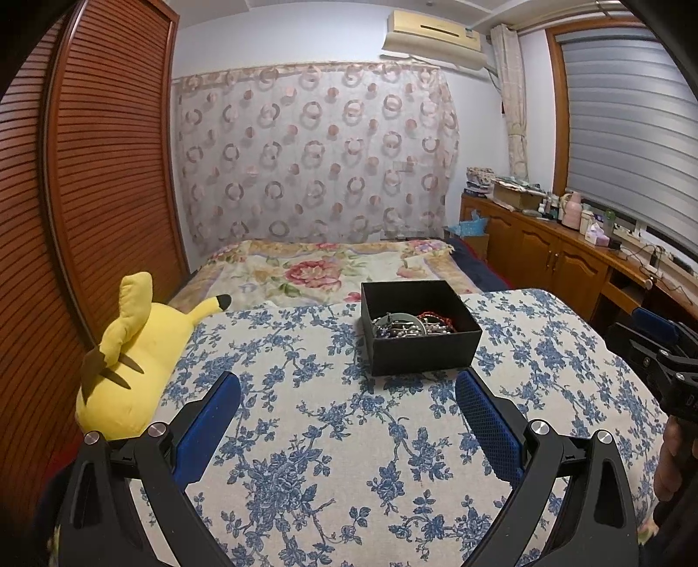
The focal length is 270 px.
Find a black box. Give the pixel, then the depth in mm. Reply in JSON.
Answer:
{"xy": [419, 349], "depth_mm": 279}

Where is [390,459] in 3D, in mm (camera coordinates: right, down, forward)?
(37, 146, 206)

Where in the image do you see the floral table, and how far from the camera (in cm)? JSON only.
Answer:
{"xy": [306, 436], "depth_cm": 22.9}

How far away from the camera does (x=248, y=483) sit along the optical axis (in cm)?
18.1

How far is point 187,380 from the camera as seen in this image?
0.282 meters

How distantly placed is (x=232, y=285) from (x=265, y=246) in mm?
426

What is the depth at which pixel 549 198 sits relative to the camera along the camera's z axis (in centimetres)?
144.6

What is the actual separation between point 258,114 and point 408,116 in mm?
1170

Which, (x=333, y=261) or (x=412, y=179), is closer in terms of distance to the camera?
(x=333, y=261)

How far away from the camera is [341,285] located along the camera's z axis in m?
1.102

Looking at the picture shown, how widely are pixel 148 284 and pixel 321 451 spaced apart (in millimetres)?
542

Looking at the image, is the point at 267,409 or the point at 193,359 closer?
the point at 267,409

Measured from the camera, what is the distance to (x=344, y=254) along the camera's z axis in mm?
1370

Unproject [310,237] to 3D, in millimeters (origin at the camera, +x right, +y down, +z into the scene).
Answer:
(-314, -490, 2155)

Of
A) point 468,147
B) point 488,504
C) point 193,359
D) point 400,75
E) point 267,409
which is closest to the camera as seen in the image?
point 488,504

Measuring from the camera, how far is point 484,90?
163.9cm

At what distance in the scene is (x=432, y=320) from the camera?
361mm

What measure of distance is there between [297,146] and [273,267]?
1130 millimetres

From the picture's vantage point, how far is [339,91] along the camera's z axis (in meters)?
1.611
